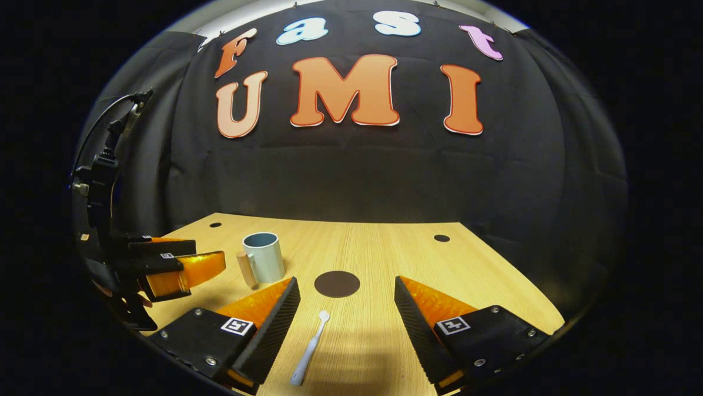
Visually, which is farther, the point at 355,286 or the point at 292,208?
the point at 292,208

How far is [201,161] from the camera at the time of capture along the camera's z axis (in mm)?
700

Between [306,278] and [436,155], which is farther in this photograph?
[436,155]

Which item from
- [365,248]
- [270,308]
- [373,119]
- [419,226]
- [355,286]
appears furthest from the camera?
[419,226]

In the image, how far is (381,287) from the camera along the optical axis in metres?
0.33

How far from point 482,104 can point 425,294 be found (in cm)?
68.6

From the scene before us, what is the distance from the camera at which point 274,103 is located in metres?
0.57

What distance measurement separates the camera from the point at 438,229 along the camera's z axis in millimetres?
584

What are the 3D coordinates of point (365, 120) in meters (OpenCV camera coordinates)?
(0.047, -0.279, 0.555)

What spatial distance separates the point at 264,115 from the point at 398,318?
78.7 cm

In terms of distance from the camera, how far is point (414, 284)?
126 millimetres

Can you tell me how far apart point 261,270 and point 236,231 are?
1.085 ft

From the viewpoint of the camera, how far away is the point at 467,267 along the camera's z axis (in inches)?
14.10

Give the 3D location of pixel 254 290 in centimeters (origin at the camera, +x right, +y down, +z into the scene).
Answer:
(-19.0, 20.7, 29.0)

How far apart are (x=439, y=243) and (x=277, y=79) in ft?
2.77

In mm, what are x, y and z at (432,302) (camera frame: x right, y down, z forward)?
(54, 77, 97)

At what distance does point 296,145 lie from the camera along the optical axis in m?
0.62

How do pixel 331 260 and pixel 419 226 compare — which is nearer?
pixel 331 260

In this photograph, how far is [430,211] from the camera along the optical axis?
63.3 centimetres

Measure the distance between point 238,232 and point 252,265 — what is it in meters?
0.31

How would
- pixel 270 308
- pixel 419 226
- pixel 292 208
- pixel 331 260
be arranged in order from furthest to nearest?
pixel 292 208 → pixel 419 226 → pixel 331 260 → pixel 270 308

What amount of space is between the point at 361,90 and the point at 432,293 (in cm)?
62.2

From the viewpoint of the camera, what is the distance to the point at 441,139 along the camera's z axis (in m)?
0.53
